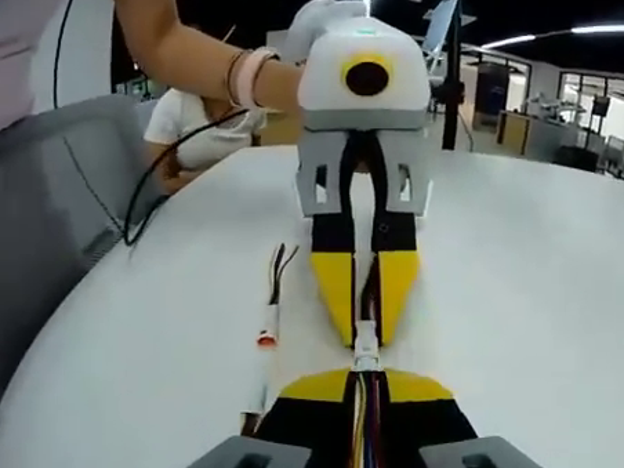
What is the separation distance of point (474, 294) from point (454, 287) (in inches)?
0.56

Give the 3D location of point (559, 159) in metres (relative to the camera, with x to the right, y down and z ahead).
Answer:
(4.048, -1.329, 3.459)

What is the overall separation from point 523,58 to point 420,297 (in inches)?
270.05

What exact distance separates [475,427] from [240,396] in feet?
0.351

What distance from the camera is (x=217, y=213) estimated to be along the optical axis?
0.306 m

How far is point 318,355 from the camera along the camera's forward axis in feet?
0.458

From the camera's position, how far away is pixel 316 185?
0.541 ft

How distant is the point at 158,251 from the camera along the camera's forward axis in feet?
0.790

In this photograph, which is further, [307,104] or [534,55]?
[534,55]

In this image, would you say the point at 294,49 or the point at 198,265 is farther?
the point at 198,265

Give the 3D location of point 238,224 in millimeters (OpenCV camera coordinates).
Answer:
(-72, -10, 279)

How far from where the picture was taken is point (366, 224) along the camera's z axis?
0.860 ft

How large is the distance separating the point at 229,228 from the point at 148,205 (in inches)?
5.57

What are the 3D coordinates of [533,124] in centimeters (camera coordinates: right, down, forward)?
(347.1, -184.2, 347.0)

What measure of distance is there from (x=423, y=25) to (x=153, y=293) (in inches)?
256.81

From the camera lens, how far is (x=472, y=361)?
12.3 centimetres

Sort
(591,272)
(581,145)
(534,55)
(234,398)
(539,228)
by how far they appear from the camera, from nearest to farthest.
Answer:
(234,398) < (591,272) < (539,228) < (581,145) < (534,55)

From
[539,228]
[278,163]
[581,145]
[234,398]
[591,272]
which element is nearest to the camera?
[234,398]

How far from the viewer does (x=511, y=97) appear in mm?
4366

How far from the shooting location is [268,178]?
15.70 inches

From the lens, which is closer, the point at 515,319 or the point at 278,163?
the point at 515,319

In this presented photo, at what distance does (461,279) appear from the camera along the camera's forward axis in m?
0.183

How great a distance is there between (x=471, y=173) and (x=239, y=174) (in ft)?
1.183
